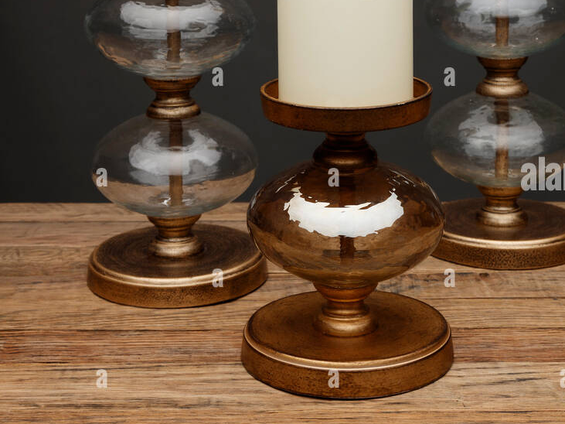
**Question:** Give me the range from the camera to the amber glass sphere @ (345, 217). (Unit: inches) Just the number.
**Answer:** 41.0

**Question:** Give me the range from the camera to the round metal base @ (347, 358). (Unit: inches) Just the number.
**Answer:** 41.2

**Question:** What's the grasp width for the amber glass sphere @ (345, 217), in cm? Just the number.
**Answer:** 10.1

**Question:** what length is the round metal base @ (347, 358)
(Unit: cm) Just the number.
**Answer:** 11.1

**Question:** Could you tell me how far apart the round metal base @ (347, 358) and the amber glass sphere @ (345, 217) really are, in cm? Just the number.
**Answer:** 7.4

